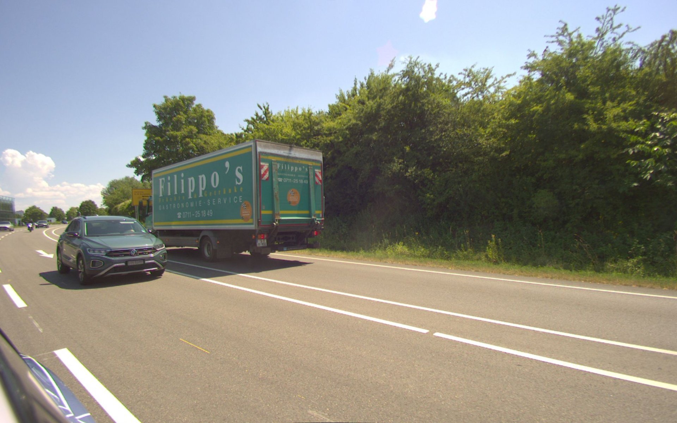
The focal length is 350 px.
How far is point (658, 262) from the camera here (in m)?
9.20

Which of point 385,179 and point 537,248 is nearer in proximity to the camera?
point 537,248

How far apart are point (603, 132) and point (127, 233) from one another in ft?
50.5

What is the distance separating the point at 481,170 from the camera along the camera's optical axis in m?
14.2

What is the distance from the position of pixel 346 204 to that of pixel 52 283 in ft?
25.1

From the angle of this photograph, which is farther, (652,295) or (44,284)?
(44,284)

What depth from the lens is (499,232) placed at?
1236 centimetres

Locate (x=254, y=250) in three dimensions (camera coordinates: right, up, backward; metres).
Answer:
(-2.48, -1.22, -11.05)

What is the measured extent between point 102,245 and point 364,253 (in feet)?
28.7

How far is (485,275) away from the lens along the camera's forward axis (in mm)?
8537

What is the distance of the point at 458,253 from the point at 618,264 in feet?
14.4

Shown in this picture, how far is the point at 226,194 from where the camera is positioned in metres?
10.6

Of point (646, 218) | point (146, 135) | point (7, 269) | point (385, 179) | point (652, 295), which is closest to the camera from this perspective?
point (652, 295)

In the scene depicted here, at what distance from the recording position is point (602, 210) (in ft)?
35.4

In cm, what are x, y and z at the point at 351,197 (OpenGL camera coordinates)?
(54, 39, -1062)

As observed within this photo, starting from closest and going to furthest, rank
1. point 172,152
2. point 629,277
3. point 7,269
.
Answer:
point 629,277 → point 7,269 → point 172,152

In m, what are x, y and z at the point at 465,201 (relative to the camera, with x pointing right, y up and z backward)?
(5.12, 0.34, -13.59)

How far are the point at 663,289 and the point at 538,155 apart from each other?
23.1 feet

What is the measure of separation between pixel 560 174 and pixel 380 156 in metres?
7.27

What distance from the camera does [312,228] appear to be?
9.52 meters

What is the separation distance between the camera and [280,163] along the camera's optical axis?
29.3 ft

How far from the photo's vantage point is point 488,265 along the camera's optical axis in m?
9.78

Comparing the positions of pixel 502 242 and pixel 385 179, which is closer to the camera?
pixel 502 242
